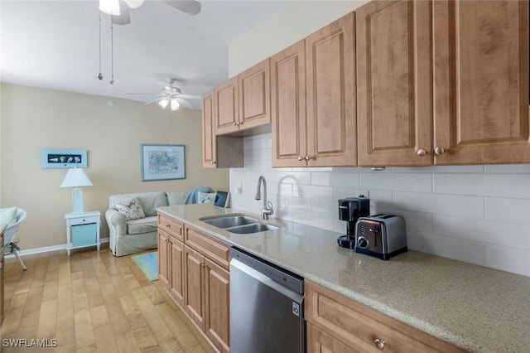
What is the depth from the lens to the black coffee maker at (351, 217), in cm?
149.3
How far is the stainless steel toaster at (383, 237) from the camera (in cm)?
132.4
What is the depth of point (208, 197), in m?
4.742
